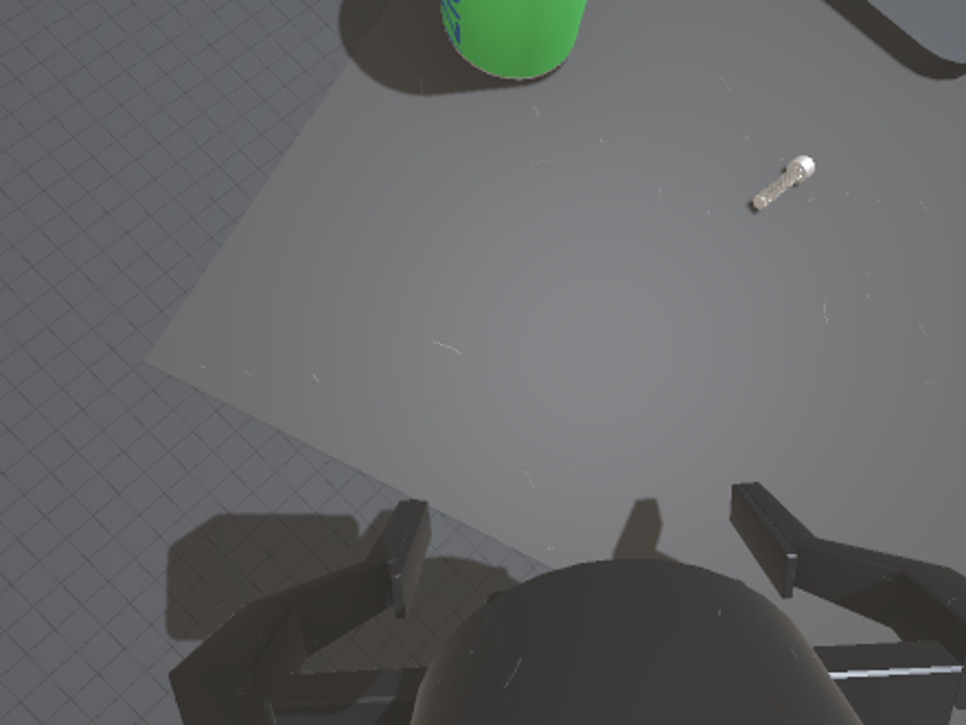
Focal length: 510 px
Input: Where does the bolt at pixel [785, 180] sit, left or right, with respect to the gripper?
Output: right
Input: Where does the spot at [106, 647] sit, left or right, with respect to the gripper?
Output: left
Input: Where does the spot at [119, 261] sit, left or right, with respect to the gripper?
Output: left
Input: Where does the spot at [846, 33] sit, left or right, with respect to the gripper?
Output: right
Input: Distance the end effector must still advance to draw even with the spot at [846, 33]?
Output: ~5.2 inches
